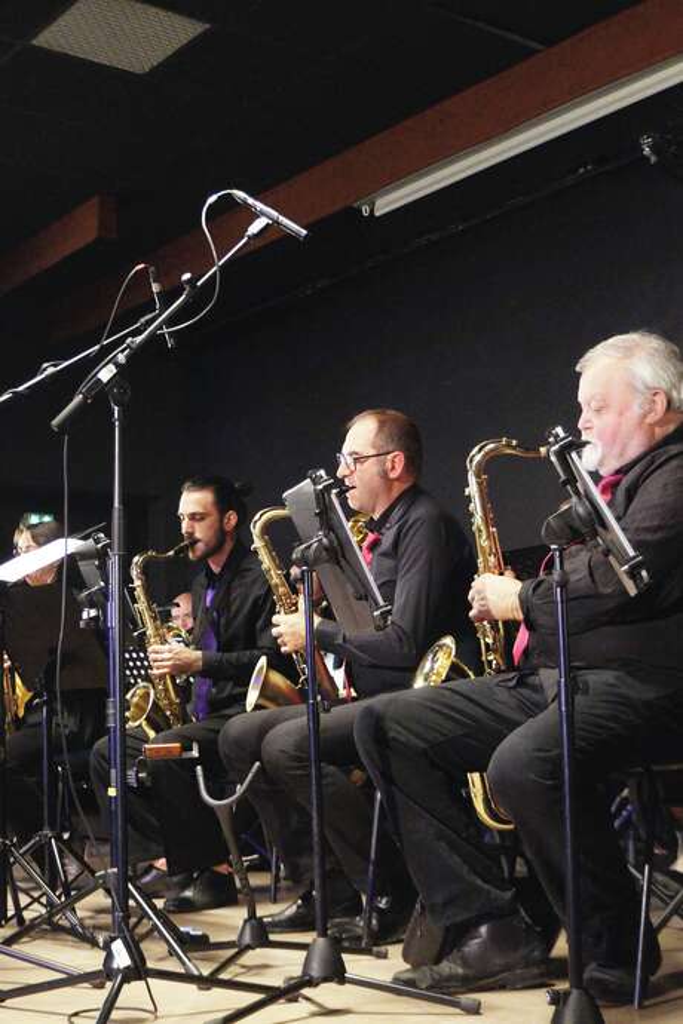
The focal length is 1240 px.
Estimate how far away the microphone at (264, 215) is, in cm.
300.2
